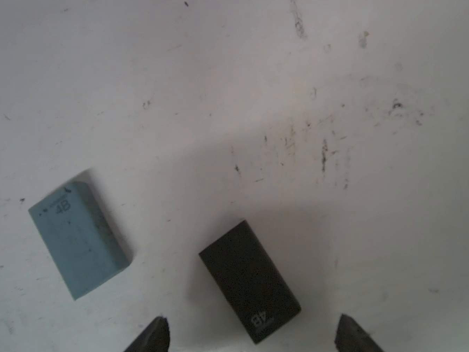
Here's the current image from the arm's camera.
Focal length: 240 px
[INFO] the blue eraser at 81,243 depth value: 10.5 centimeters
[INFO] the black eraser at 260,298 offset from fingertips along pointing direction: 1.1 centimeters
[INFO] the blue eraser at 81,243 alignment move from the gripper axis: left by 7.7 centimeters and up by 2.3 centimeters
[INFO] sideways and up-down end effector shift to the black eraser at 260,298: right by 0.3 centimeters and up by 0.4 centimeters
